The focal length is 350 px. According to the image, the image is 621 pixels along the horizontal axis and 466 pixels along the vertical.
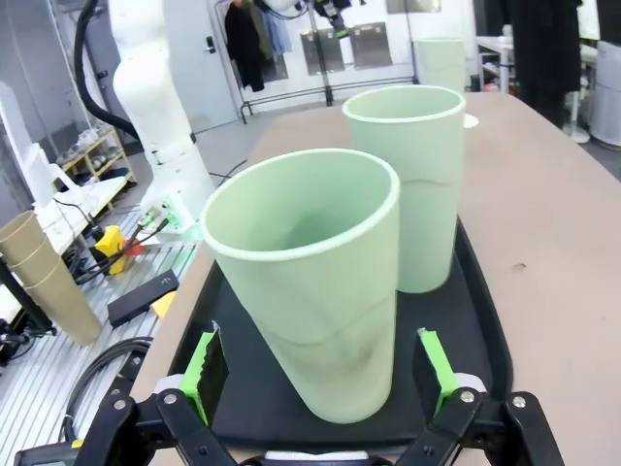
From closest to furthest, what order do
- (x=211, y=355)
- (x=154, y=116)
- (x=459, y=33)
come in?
(x=211, y=355) → (x=154, y=116) → (x=459, y=33)

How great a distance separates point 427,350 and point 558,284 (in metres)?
0.234

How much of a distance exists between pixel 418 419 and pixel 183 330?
0.224m

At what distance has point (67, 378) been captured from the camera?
468 millimetres

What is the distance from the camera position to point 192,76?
3625 millimetres

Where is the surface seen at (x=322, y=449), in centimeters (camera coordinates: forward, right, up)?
(20.0, 0.6, -13.2)

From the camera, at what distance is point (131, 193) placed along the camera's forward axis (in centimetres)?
301.0

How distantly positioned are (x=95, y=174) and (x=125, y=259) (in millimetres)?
2600

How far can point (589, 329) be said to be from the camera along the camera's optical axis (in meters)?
0.220

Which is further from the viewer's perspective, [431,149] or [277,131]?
[277,131]

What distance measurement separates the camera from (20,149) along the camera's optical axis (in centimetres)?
62.5

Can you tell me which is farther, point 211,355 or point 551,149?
point 551,149

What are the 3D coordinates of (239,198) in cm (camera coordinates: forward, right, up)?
(17.1, -3.7, 2.3)

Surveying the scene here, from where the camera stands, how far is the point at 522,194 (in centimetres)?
38.1

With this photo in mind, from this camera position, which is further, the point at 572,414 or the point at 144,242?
the point at 144,242

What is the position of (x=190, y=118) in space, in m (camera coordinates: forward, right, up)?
(3.949, -1.497, 1.534)

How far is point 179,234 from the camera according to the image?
712 millimetres

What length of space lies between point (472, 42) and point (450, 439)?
439.4 cm

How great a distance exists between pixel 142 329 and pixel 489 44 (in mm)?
3208

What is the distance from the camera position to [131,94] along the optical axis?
20.43 inches

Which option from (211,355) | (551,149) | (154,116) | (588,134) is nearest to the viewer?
(211,355)

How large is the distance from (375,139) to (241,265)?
0.131 m

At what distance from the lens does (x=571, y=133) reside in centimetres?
221.1
